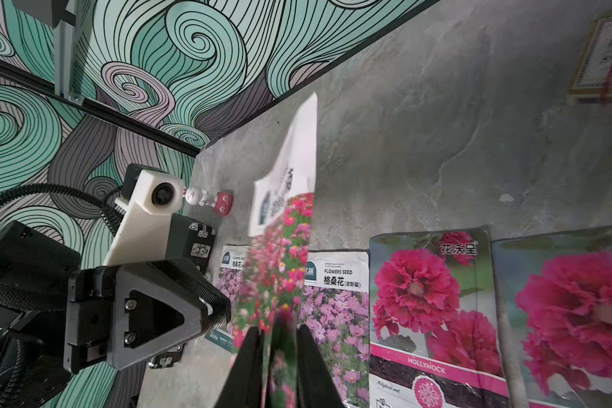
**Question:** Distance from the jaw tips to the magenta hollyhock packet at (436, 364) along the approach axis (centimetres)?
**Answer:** I'd say 7.2 cm.

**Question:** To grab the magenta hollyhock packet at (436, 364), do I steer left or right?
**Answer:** Right, as far as I can tell.

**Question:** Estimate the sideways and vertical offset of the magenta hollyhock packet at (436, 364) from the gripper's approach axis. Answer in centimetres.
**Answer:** Go 14.0 cm right and 13.1 cm down.

